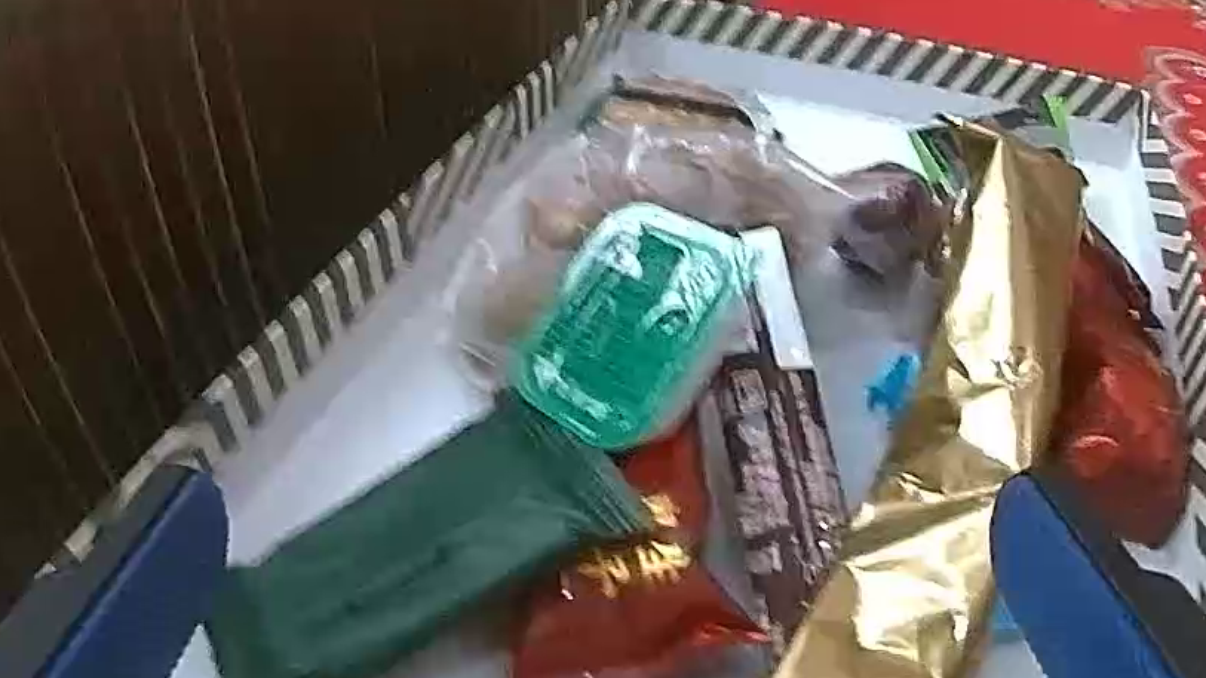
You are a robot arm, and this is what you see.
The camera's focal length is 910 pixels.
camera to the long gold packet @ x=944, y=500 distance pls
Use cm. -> 16
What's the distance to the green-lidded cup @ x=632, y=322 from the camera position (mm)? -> 195
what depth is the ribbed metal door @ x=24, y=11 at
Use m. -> 0.32
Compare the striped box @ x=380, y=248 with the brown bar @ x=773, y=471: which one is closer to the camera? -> brown bar
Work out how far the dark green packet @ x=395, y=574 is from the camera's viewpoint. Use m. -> 0.17
